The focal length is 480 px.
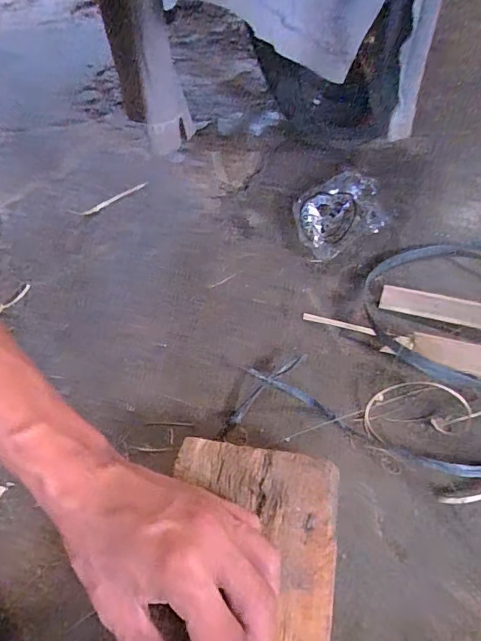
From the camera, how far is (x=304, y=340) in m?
0.431

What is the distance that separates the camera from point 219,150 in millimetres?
606

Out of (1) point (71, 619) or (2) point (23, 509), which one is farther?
(2) point (23, 509)

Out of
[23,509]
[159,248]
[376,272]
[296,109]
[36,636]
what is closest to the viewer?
[36,636]

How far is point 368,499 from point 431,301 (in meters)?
0.190

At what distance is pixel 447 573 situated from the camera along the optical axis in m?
0.315

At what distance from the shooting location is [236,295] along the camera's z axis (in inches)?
18.57

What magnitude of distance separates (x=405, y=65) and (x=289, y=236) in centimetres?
19.4

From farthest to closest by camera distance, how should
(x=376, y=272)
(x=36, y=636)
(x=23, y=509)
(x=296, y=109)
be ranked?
(x=296, y=109), (x=376, y=272), (x=23, y=509), (x=36, y=636)

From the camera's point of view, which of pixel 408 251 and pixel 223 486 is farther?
pixel 408 251

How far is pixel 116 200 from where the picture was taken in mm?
541

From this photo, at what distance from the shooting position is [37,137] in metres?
0.653

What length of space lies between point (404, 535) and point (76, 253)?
0.411m

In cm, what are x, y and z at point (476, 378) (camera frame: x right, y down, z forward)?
(18.4, 4.5, 37.1)

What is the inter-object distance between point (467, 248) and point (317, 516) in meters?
0.320

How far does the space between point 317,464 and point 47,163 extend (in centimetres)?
53.5

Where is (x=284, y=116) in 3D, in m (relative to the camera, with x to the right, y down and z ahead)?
(0.057, -0.265, 0.620)

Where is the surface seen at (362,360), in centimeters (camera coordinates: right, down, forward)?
(10.5, 3.5, 41.1)

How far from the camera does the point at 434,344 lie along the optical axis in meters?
0.385

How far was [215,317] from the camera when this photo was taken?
0.460 m

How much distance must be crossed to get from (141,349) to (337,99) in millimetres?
363

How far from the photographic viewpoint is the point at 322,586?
273 millimetres

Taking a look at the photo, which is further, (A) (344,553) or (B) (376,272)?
(B) (376,272)
